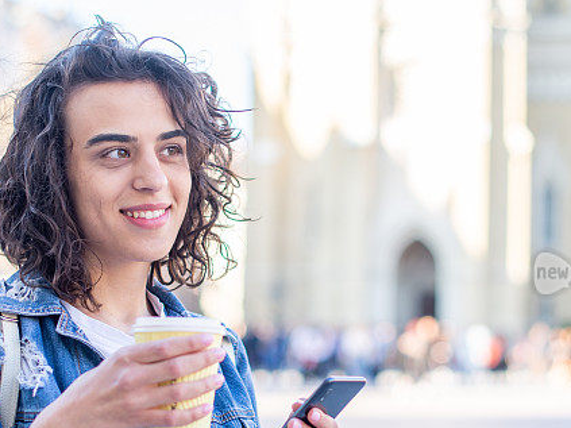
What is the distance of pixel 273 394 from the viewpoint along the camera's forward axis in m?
21.3

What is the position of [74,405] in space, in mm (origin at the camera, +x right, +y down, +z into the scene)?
(-329, 299, 1626)

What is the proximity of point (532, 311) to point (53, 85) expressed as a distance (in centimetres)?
3866

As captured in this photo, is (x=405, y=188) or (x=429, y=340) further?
(x=405, y=188)

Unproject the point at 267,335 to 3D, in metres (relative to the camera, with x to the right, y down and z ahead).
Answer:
(-0.48, 3.35, 28.80)

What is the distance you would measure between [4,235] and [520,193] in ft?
120

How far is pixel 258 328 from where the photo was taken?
28858 mm

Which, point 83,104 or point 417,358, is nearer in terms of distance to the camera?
point 83,104

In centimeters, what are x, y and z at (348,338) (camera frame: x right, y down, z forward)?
(172, 337, 2830)

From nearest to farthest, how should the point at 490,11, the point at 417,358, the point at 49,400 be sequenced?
the point at 49,400 < the point at 417,358 < the point at 490,11

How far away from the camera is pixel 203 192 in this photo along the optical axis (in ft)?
7.88

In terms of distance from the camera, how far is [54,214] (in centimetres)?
206

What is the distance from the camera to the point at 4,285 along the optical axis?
2.02 m

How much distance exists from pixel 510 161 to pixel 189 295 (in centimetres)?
1661

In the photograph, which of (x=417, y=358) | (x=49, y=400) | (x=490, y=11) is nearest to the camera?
(x=49, y=400)

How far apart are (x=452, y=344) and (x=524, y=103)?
38.0ft

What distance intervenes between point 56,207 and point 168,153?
0.83 feet

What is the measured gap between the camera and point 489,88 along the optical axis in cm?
3770

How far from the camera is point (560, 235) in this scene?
4029 cm

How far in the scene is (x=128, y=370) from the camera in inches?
62.4

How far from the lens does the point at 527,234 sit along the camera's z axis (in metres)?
37.6

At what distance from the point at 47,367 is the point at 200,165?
0.61m

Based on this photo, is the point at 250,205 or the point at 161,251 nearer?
the point at 161,251
